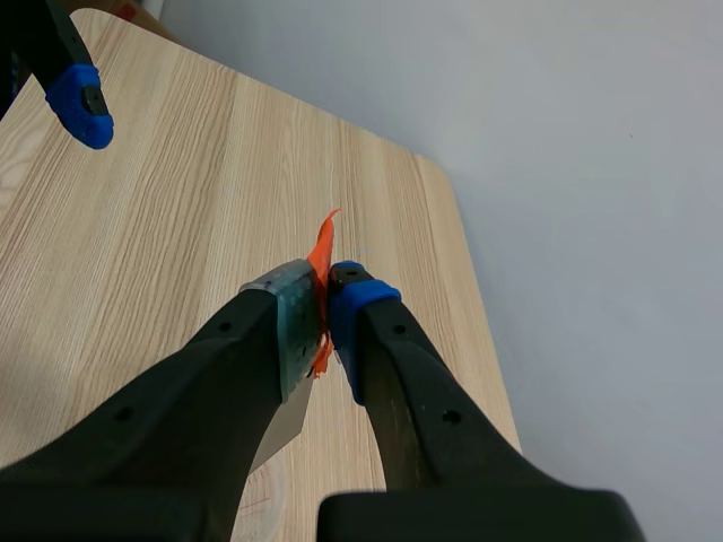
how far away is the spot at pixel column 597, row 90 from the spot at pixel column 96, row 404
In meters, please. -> It comes to 0.717 m.
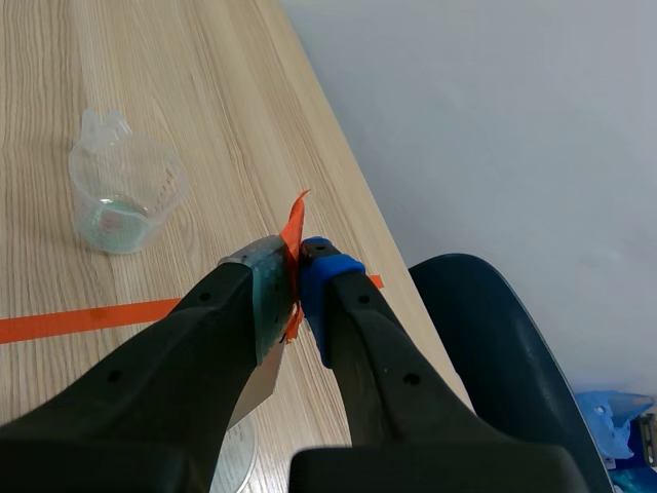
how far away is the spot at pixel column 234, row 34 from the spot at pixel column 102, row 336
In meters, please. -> It comes to 0.560 m.
